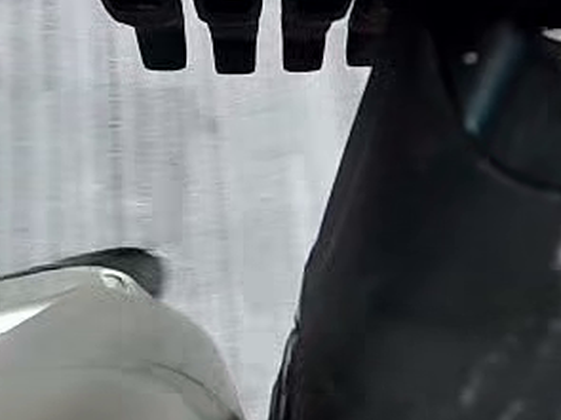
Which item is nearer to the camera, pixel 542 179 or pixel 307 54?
pixel 542 179

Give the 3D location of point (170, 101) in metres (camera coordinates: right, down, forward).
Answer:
(-0.127, -0.124, 0.651)

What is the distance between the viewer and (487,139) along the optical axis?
48 mm

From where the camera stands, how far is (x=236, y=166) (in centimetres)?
64.2

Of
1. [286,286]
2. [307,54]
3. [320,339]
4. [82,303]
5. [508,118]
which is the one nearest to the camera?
[508,118]

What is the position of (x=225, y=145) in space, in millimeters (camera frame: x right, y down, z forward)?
(-63, -73, 645)

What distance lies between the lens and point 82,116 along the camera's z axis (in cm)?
64.2

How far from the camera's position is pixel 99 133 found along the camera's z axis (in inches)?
25.18

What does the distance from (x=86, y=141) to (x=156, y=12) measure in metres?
0.550

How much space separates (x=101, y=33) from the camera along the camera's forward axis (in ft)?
2.168

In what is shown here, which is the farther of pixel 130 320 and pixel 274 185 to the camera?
pixel 274 185

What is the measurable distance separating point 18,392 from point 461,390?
0.095 metres

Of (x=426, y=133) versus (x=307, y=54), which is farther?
(x=307, y=54)

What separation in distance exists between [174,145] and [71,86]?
0.139m

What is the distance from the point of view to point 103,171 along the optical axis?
24.87 inches

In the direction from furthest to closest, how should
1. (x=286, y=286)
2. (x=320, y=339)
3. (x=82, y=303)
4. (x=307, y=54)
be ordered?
(x=286, y=286) → (x=82, y=303) → (x=307, y=54) → (x=320, y=339)

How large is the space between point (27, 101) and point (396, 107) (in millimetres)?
669

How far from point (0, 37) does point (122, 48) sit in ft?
0.467

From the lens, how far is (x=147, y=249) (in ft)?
2.035

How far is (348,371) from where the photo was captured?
69 millimetres

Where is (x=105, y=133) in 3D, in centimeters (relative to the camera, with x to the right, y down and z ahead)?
(-19.7, -8.6, 64.0)

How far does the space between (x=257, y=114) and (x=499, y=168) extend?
616mm

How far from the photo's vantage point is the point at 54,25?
0.659m
